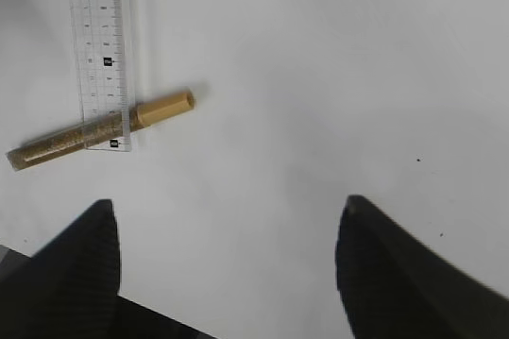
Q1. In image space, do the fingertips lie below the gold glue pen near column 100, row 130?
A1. Yes.

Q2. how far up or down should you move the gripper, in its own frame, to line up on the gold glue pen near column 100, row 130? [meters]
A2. The up/down offset of the gold glue pen near column 100, row 130 from the tool axis, in the tool frame, is 0.05 meters down.

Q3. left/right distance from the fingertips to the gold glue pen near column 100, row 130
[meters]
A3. With respect to the gripper tips, the lateral displacement of the gold glue pen near column 100, row 130 is 0.07 meters left.

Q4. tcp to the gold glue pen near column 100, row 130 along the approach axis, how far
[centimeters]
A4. The approach-axis offset between the TCP and the gold glue pen near column 100, row 130 is 15 centimeters.

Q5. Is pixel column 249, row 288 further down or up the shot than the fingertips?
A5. Pixel column 249, row 288 is further down in the shot.

